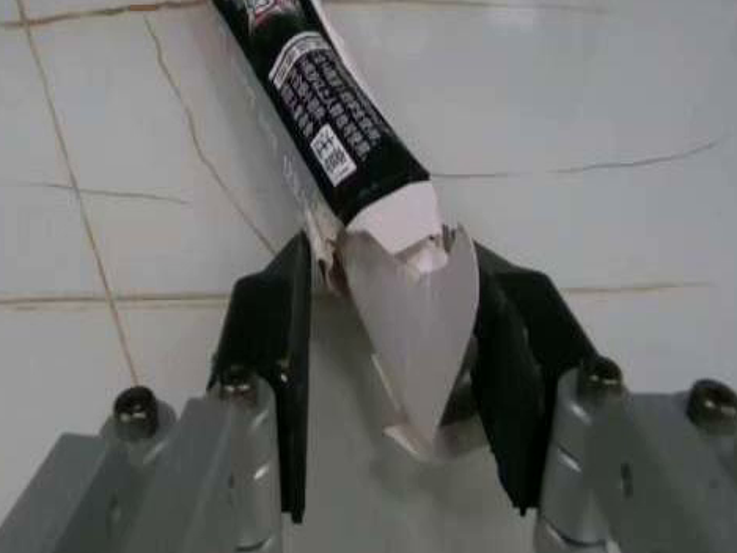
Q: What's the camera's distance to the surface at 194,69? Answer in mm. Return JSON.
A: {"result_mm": 180}
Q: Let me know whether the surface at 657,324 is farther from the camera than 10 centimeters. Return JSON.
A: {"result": true}
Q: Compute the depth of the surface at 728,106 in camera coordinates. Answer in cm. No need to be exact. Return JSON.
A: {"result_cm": 18}
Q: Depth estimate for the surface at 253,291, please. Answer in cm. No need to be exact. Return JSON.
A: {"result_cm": 11}
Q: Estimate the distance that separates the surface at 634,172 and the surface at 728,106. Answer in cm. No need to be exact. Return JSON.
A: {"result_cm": 5}
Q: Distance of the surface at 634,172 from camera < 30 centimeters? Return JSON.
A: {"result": true}
